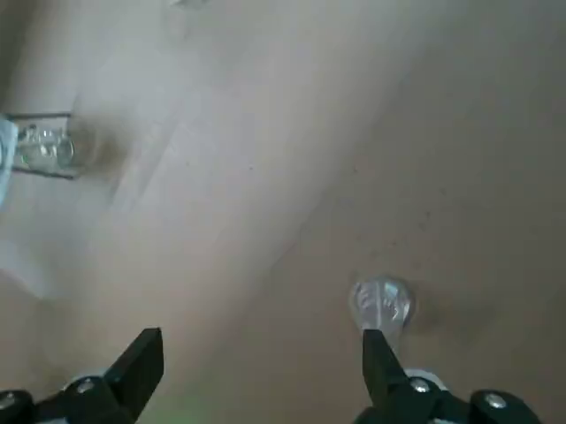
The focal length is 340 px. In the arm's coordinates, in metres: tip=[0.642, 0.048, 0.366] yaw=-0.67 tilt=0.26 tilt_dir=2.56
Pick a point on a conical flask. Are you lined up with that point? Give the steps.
Conical flask: at (383, 305)
Spot straight below the gripper: (342, 216)
Gap right in the picture ~ 0.062 m
Gap up in the picture ~ -0.132 m
Picture right, in the arm's axes = (cos(yaw), sin(yaw)) = (cos(-0.67), sin(-0.67)) = (0.784, -0.621)
Picture up, in the arm's axes = (-sin(yaw), cos(yaw)) = (0.621, 0.784)
Move = gap right * picture right + gap up * picture up = 0.062 * (0.784, -0.621) + (-0.132) * (0.621, 0.784) = (-0.033, -0.142) m
Goal = tip + move = (0.642, 0.048) + (-0.033, -0.142) = (0.609, -0.094) m
Distance to move = sqrt((-0.033)**2 + (-0.142)**2) = 0.146 m
Lined up (within 0.02 m)? 0.146 >= 0.02, so no
